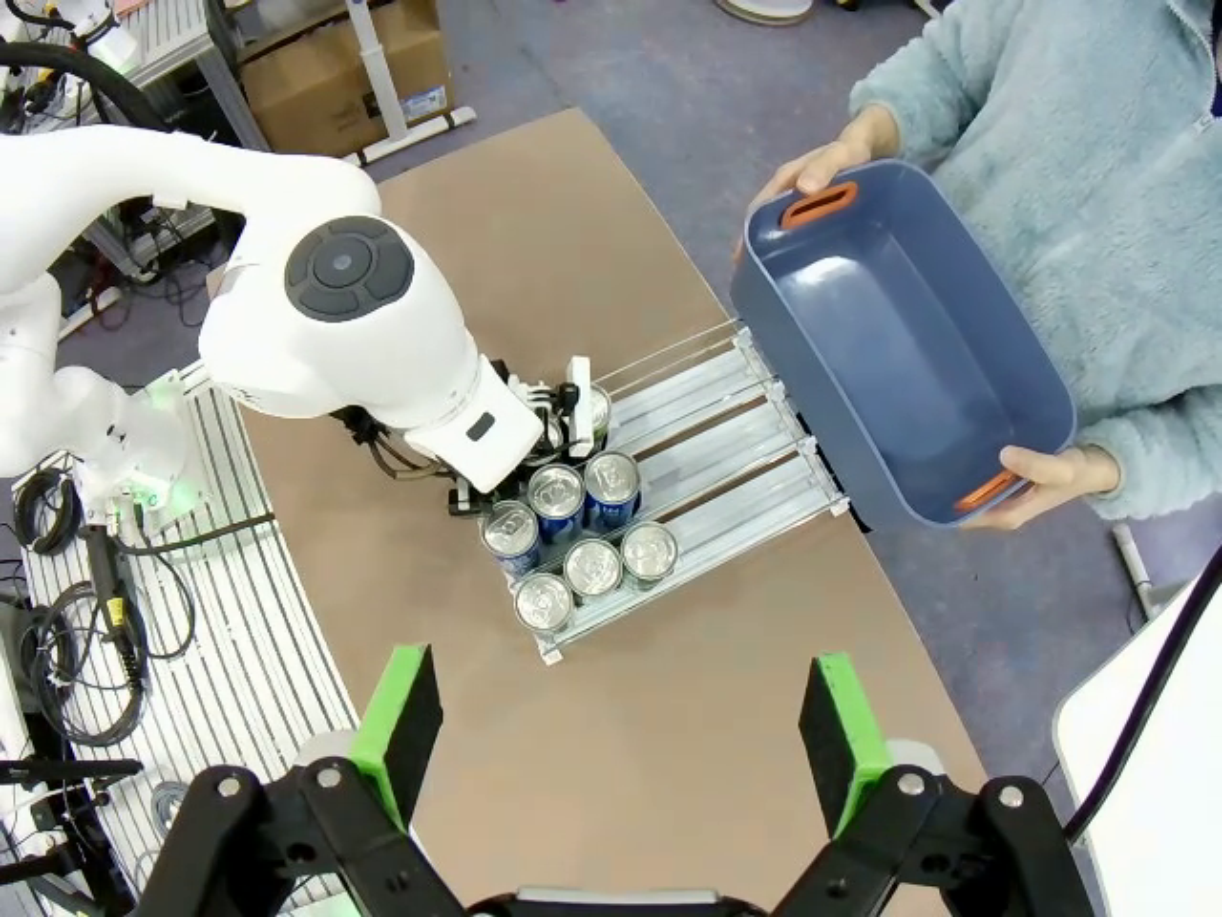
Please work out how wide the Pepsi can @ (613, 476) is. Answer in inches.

1.8 in

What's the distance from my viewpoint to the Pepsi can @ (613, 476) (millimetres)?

620 mm

